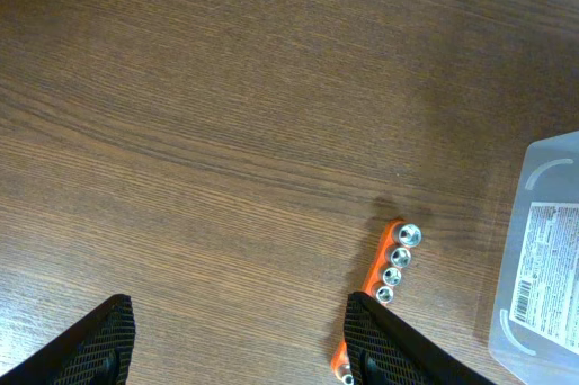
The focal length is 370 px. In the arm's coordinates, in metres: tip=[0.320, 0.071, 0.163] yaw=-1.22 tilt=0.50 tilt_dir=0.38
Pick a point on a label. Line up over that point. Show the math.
Label: at (554, 298)
Spot straight below the gripper: (243, 238)
Error right in the picture ~ 0.170 m
Error up in the picture ~ -0.023 m
Picture right, in the arm's axes = (cos(yaw), sin(yaw)) = (cos(-1.22), sin(-1.22)) = (0.344, -0.939)
Picture up, in the arm's axes = (-sin(yaw), cos(yaw)) = (0.939, 0.344)
Move = error right * picture right + error up * picture up = 0.170 * (0.344, -0.939) + (-0.023) * (0.939, 0.344) = (0.037, -0.168) m
New position = tip + move = (0.320, 0.071) + (0.037, -0.168) = (0.357, -0.097) m
Length of the move = sqrt(0.037**2 + (-0.168)**2) = 0.172 m
Lined up to begin with (within 0.02 m)? 0.172 >= 0.02, so no
